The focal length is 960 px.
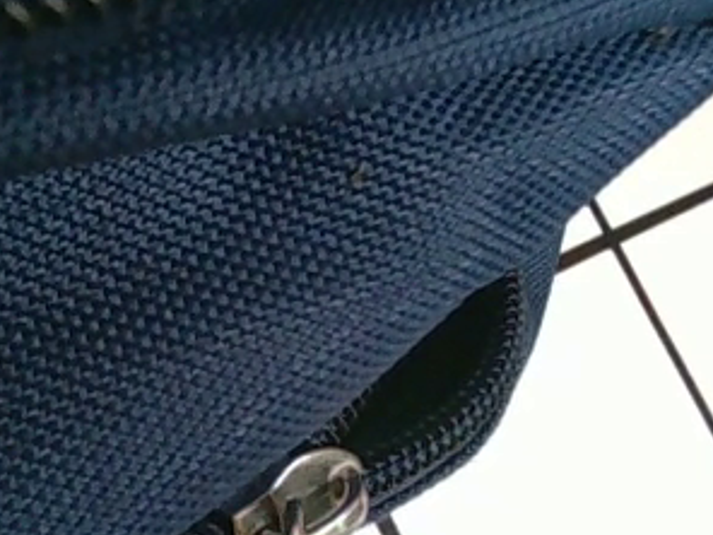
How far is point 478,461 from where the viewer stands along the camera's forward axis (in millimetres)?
186

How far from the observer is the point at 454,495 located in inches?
7.04

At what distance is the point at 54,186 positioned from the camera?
0.067 m

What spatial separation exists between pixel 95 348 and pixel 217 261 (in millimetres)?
12

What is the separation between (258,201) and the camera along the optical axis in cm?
7.6

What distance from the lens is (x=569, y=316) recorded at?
0.715ft

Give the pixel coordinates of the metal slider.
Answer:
(304, 504)

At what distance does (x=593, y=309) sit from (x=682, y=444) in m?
0.037

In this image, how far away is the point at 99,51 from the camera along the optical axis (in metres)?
0.062

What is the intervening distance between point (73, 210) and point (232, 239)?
0.043 feet

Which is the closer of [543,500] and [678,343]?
[543,500]

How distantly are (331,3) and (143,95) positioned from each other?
16 mm

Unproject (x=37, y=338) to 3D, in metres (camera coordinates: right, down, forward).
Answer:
(-0.024, 0.005, 0.069)

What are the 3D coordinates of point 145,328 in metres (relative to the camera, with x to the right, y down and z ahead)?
(-0.016, 0.005, 0.073)

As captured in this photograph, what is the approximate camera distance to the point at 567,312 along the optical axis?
0.715ft

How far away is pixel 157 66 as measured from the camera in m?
0.065
